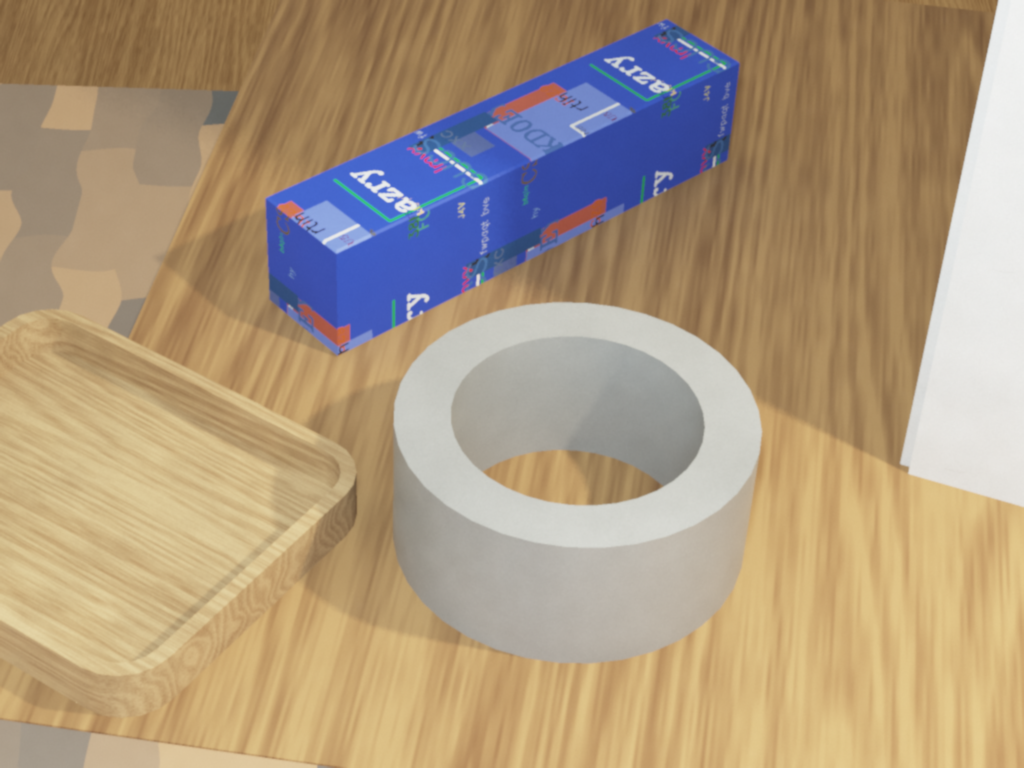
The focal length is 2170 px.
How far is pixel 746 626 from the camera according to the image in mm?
653

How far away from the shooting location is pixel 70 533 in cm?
66.7

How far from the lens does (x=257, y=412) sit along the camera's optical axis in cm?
69.0

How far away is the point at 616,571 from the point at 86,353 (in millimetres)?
213

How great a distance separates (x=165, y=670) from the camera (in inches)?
24.12

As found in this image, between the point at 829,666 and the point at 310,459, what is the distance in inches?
6.84

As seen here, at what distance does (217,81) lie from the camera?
2.204 metres

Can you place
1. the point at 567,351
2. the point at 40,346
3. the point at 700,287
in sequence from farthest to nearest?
the point at 700,287 → the point at 40,346 → the point at 567,351

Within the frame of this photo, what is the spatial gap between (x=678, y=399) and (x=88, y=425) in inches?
7.55

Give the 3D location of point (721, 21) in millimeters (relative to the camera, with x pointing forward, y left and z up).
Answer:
(916, -88, 153)

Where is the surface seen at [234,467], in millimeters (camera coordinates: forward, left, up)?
(692, 88, -27)

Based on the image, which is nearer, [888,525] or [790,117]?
[888,525]

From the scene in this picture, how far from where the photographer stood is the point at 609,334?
2.228ft

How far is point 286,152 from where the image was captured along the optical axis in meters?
0.831

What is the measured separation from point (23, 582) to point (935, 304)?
0.948 feet

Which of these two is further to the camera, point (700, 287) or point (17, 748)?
point (700, 287)

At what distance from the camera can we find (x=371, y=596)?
656 mm
